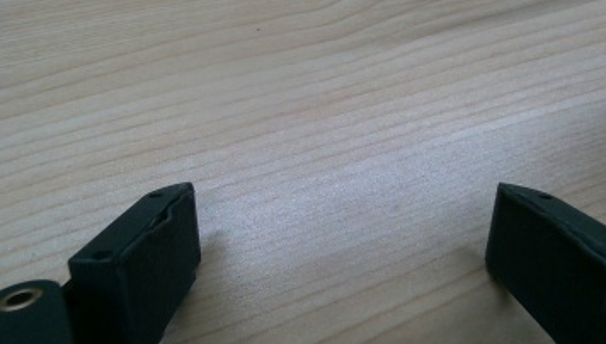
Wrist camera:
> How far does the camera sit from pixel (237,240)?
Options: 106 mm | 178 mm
106 mm
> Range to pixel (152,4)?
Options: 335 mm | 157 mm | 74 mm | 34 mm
157 mm
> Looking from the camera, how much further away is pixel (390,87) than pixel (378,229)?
26 mm
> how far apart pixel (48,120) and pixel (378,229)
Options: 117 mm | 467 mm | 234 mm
117 mm
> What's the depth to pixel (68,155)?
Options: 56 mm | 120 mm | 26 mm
120 mm
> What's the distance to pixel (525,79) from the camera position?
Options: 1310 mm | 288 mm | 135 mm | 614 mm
135 mm
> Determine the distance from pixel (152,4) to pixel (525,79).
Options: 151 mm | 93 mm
151 mm
